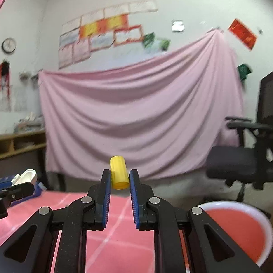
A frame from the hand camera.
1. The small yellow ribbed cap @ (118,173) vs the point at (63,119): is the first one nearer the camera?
Yes
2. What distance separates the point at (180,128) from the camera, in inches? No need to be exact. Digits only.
40
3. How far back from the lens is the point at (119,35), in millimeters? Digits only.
1033
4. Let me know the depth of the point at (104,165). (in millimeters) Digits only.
1124
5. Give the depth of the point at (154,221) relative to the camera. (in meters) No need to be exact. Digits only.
0.06
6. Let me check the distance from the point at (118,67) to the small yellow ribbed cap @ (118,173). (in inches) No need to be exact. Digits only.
45
